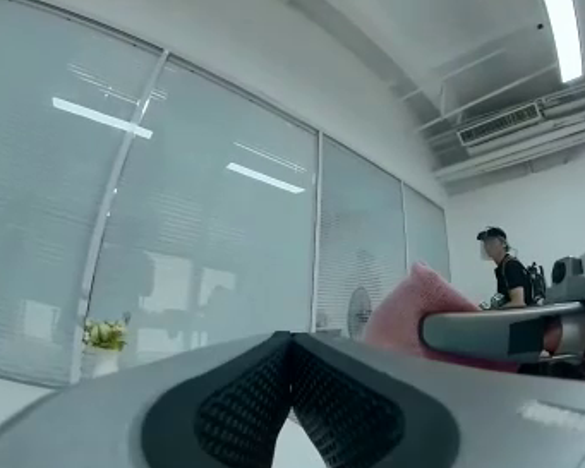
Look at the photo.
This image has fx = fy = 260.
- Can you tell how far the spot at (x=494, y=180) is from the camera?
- 2841 millimeters or so.
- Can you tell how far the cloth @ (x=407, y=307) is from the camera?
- 172 millimeters or so.
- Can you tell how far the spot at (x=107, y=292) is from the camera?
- 863 millimeters or so.
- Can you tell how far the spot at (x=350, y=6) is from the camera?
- 1771 millimeters or so.
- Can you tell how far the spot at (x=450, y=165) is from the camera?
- 3020 millimeters or so.
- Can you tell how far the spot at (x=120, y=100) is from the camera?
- 974 millimeters or so.
